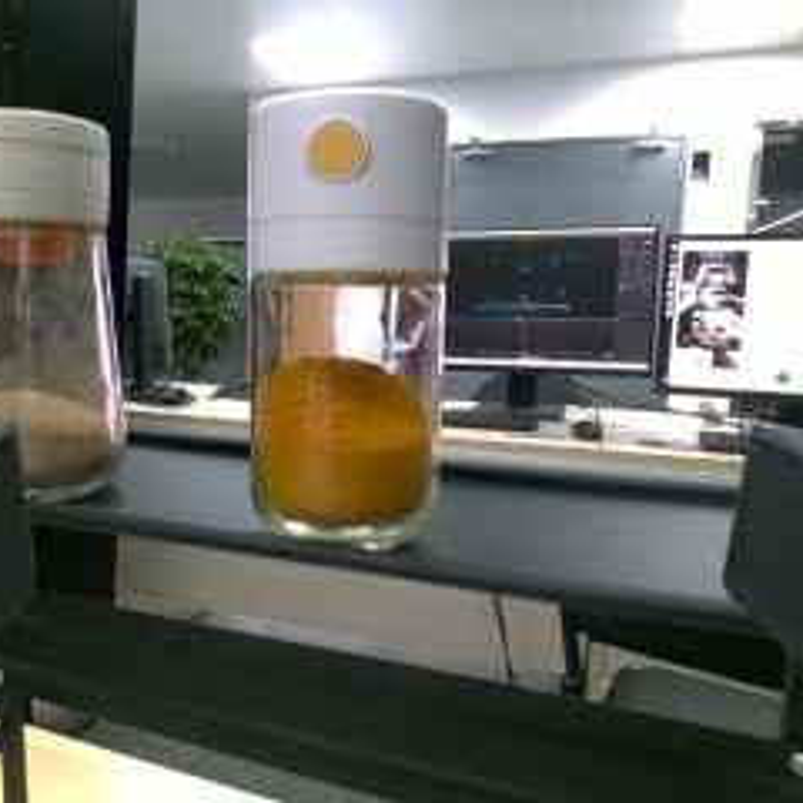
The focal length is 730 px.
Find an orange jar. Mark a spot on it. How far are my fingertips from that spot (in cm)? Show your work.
Where the fingertips would meet: pixel (368, 444), depth ≈ 11.2 cm
Orange jar: pixel (349, 336), depth ≈ 20.4 cm
Ahead = object depth - fingertip depth = 20.4 - 11.2 = 9.2 cm
Right of the fingertips ≈ 0.2 cm
Down from the fingertips ≈ -2.5 cm
Distance = √(ahead² + right² + down²) = √(9.2² + 0.2² + (-2.5)²) = 9.5 cm
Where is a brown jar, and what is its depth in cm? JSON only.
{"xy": [35, 319], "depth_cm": 25.6}
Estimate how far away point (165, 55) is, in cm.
407.7
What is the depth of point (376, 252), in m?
0.202
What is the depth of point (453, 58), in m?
3.606
